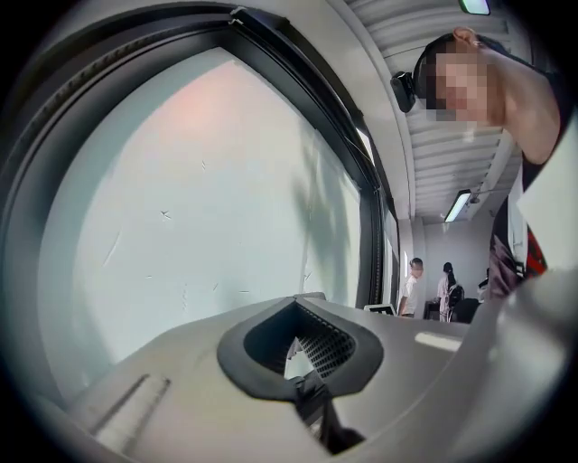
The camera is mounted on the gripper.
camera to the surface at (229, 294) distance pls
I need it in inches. 7.0 in.
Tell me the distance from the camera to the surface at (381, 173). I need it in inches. 60.1 in.
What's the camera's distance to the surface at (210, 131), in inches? 6.7 in.
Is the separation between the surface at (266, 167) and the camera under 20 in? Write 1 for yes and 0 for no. 1
